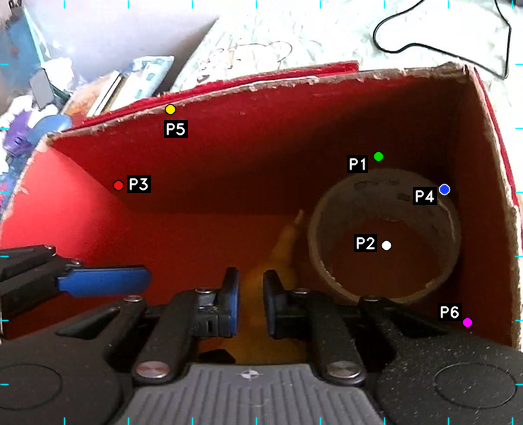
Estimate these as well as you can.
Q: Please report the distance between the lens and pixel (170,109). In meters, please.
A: 0.167
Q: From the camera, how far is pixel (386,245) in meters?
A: 0.212
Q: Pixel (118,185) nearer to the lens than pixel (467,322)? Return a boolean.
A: False
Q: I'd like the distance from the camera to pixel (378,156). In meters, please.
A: 0.171
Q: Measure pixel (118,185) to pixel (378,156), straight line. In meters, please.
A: 0.218
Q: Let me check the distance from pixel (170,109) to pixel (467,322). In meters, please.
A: 0.185
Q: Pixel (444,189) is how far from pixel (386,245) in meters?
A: 0.059
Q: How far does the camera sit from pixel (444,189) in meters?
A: 0.171
